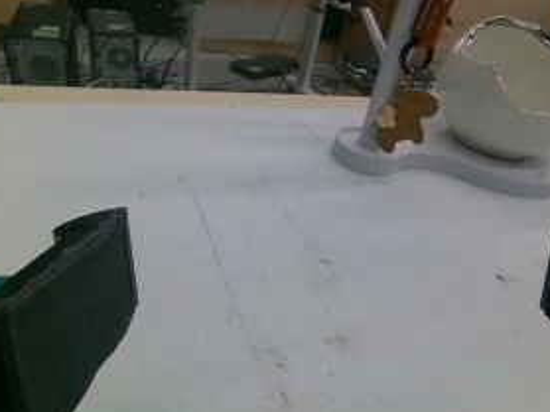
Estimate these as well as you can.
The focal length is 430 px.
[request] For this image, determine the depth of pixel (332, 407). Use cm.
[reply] Roughly 17.8 cm.
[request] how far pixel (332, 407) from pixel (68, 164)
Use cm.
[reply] My estimate is 22.2 cm.
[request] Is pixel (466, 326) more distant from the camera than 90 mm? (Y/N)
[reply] Y
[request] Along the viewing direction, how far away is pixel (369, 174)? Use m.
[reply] The camera is 0.343 m from pixel (369, 174).
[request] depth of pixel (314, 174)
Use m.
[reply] Roughly 0.330 m.
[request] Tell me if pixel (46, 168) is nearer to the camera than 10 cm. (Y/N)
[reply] N
